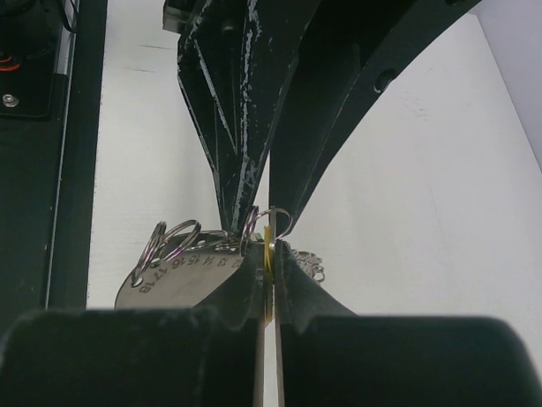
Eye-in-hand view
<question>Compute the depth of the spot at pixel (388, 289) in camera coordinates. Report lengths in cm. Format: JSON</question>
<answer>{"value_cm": 42}</answer>
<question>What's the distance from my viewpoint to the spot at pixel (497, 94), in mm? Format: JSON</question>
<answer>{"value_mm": 650}</answer>
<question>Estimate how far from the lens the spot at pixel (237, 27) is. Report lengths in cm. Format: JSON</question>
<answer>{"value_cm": 13}</answer>
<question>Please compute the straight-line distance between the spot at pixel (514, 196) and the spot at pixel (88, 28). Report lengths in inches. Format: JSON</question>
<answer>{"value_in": 26}</answer>
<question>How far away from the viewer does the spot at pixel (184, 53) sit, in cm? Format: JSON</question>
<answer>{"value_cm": 14}</answer>
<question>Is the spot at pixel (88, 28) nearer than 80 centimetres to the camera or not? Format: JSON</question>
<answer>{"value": true}</answer>
